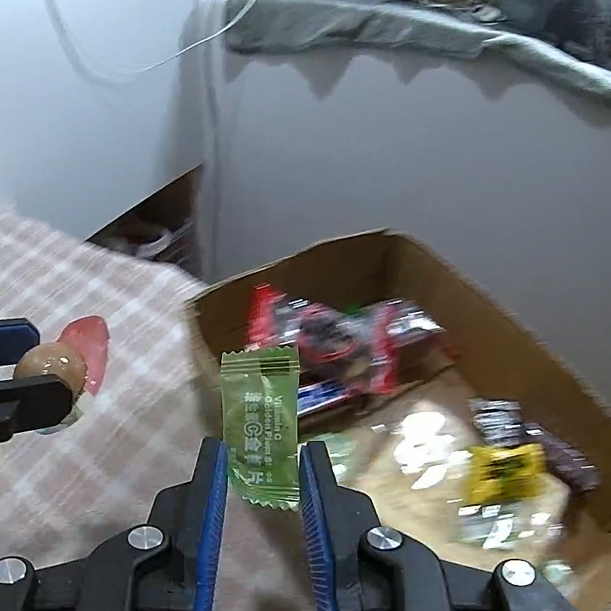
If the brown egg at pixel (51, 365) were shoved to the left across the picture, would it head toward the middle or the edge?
the edge
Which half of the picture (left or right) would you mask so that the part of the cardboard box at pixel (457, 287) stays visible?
left
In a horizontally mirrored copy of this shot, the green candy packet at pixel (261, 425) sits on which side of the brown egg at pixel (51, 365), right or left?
left
